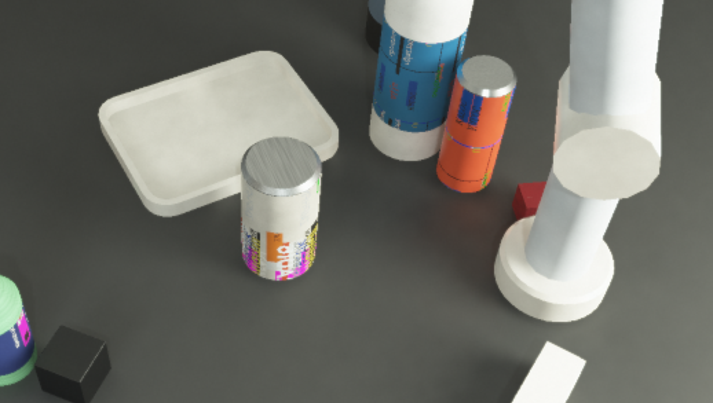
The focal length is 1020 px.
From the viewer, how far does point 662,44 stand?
115.4 cm

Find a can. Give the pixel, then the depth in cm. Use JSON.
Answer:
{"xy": [475, 123], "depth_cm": 91.0}

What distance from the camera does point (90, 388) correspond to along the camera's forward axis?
0.796 meters

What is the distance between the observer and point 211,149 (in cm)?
99.4

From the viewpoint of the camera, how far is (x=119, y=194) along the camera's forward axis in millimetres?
951

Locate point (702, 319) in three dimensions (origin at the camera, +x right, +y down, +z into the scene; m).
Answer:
(0.307, 0.105, 0.909)

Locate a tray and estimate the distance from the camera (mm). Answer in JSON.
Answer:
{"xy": [209, 128], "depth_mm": 1012}

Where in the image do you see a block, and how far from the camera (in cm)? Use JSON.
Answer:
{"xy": [538, 402], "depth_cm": 79.6}

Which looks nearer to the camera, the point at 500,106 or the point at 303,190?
the point at 303,190

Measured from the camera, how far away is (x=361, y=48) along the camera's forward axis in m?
1.112

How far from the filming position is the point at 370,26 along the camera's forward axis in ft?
3.601

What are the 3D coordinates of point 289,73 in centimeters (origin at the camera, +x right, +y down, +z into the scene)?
(-6.9, -13.2, 105.3)

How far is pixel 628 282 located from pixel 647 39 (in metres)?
0.305

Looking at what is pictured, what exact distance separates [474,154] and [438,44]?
109mm

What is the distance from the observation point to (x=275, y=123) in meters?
1.024

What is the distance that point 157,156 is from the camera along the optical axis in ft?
3.222

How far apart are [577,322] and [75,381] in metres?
0.431

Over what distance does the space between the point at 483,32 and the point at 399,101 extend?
0.238m
